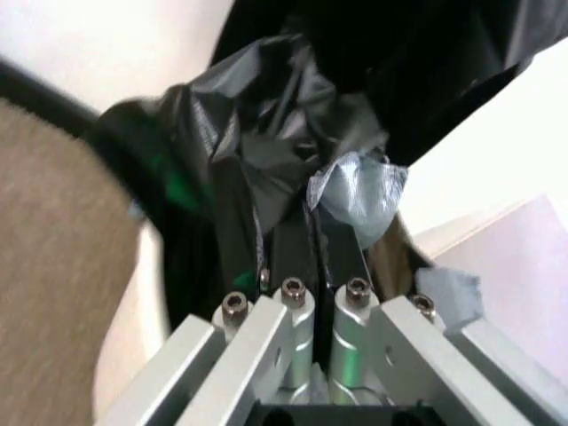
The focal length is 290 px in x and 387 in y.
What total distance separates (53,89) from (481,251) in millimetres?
805

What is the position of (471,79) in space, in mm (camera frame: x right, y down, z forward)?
(195, -107, 298)

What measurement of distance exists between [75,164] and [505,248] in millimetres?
800

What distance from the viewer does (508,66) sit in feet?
0.95

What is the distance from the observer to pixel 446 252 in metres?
0.69

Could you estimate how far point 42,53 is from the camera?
351 mm

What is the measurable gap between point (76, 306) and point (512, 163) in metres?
0.73

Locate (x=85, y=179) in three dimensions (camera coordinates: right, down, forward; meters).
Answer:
(-0.299, -0.042, 0.432)

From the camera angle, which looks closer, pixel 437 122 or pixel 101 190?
pixel 437 122

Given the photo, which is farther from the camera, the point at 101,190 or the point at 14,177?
the point at 101,190

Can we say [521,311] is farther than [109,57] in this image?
Yes

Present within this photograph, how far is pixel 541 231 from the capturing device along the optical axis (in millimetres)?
559

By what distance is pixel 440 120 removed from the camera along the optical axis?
33.9 cm

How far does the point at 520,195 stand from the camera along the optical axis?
589 mm

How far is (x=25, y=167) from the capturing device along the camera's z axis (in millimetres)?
384

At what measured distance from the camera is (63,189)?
1.333 feet

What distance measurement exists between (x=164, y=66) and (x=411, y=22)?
0.973 feet

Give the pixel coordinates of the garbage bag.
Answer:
(266,142)
